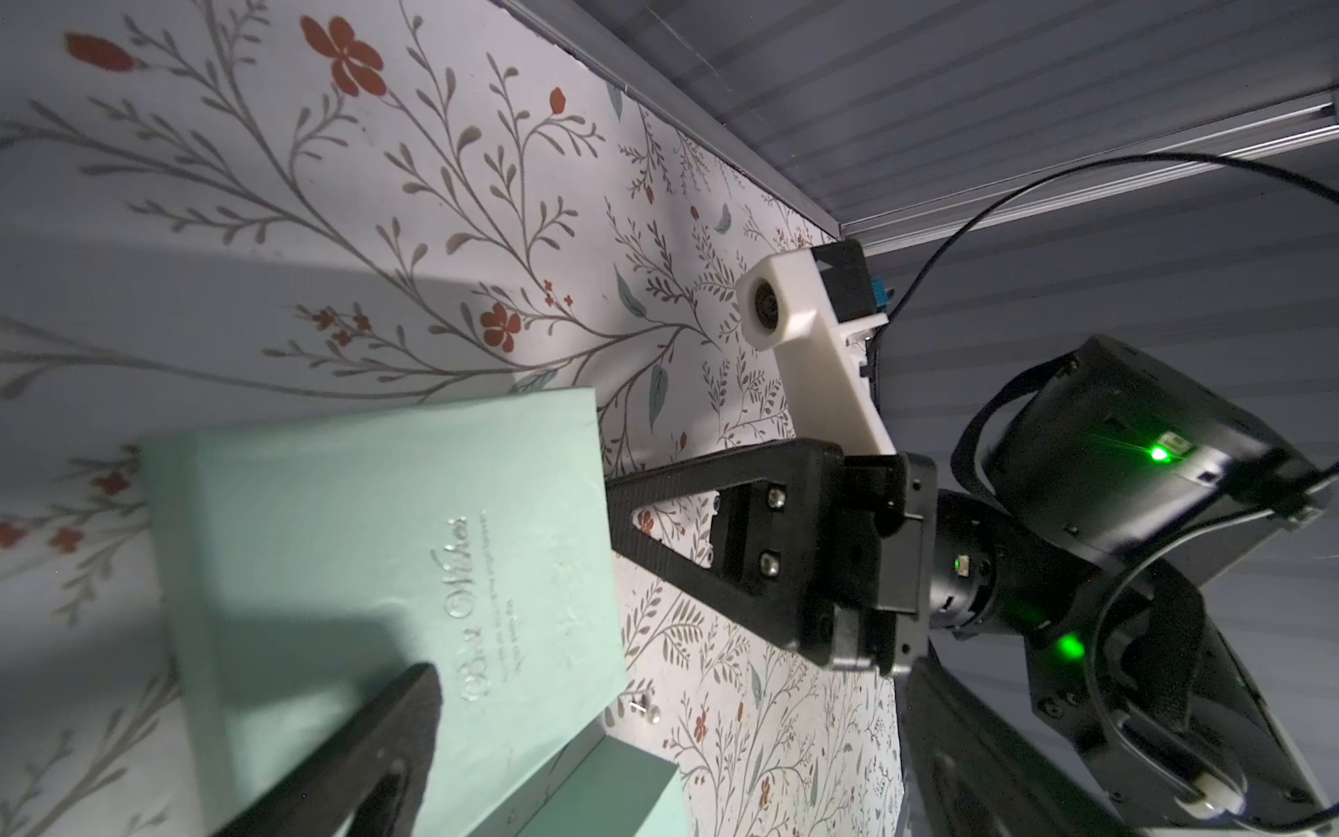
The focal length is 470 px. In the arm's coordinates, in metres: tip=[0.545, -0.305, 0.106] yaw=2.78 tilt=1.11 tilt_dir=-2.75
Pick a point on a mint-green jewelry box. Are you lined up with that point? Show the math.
Mint-green jewelry box: pixel (365, 545)
Spot straight below the gripper: (531, 652)
Offset right in the picture ≈ -0.041 m
Offset up in the picture ≈ 0.027 m
Picture right, in the arm's axes = (cos(yaw), sin(yaw)) = (cos(2.78), sin(2.78)) = (-0.935, 0.354)
Picture up, in the arm's axes = (-sin(yaw), cos(yaw)) = (-0.354, -0.935)
Move = offset right * picture right + offset up * picture up = -0.041 * (-0.935, 0.354) + 0.027 * (-0.354, -0.935) = (0.029, -0.040) m
Target = tip + move = (0.545, -0.305) + (0.029, -0.040) = (0.574, -0.345) m
Distance to move = sqrt(0.029^2 + (-0.040)^2) = 0.049 m
Lined up (within 0.02 m)? 0.049 >= 0.02, so no
